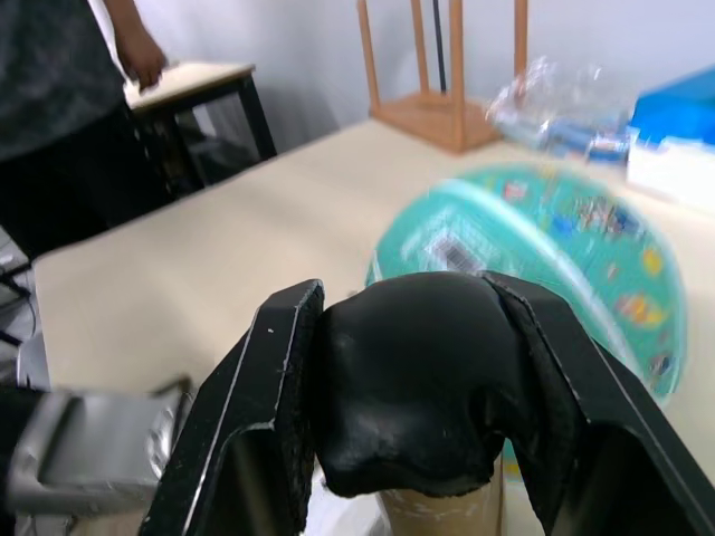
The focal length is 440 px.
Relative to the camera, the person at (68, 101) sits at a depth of 0.759 meters.
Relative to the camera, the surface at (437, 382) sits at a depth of 0.065 meters.
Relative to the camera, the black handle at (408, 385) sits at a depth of 0.065 meters.
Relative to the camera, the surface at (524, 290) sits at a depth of 0.080 meters.
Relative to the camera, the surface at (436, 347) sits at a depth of 0.069 meters.
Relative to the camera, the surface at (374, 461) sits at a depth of 0.062 meters.
